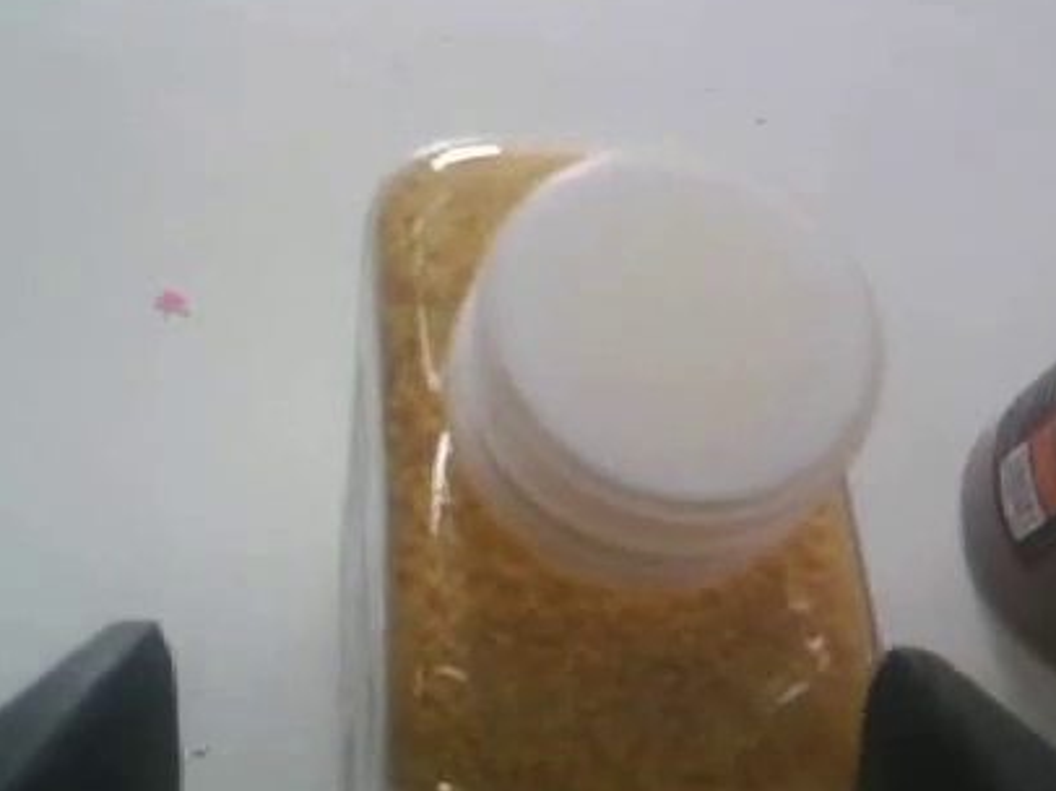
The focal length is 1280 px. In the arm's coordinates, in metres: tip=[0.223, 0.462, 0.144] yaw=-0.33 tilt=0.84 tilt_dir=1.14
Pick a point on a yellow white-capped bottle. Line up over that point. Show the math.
Yellow white-capped bottle: pixel (607, 620)
Spot straight below the gripper: (527, 750)
Error right in the image ≈ 0.008 m
Error up in the image ≈ 0.012 m
Image right, in the arm's axes = (cos(yaw), sin(yaw)) = (cos(-0.33), sin(-0.33)) = (0.946, -0.324)
Image up, in the arm's axes = (-sin(yaw), cos(yaw)) = (0.324, 0.946)
Move = error right × image right + error up × image up = 0.008 × (0.946, -0.324) + 0.012 × (0.324, 0.946) = (0.011, 0.009) m
Goal = tip + move = (0.223, 0.462) + (0.011, 0.009) = (0.234, 0.471) m
Length of the move = √(0.011² + 0.009²) = 0.014 m
Lined up before the move (within 0.02 m)? 0.014 < 0.02, so yes
